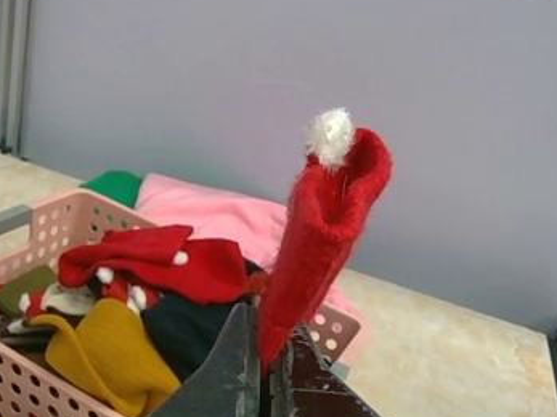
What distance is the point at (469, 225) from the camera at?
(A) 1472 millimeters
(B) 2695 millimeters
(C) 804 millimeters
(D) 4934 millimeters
C
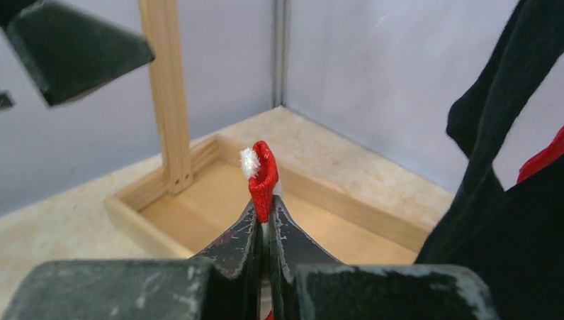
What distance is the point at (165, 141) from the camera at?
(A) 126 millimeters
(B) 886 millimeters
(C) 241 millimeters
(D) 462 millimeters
D
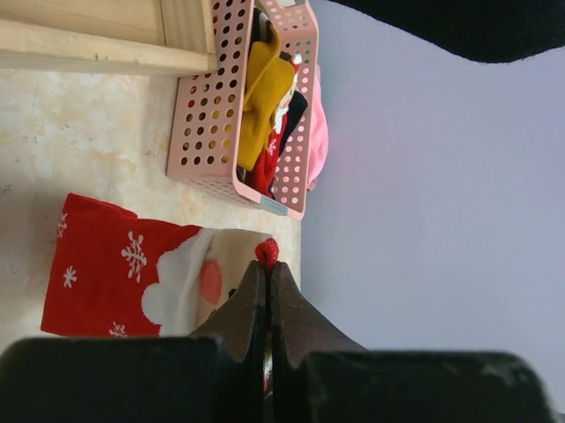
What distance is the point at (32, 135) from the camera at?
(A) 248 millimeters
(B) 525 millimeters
A
